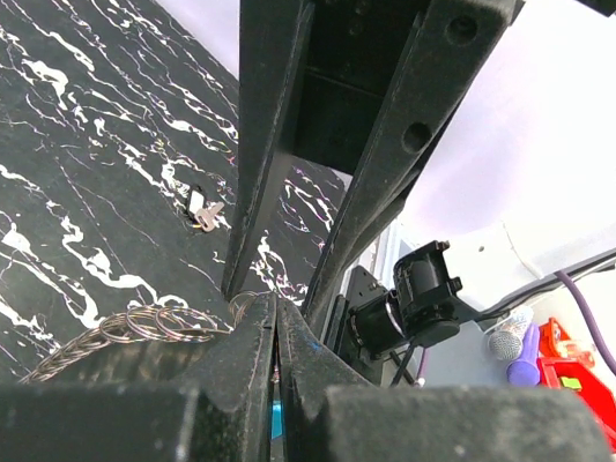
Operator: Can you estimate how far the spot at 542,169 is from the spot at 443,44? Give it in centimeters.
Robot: 63.7 cm
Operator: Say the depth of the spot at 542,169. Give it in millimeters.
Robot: 687 mm
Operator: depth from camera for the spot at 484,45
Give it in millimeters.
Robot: 128 mm
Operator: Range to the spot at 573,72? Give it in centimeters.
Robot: 60.1 cm
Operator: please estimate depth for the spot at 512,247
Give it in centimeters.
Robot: 41.3 cm
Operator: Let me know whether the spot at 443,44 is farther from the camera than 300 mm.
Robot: No
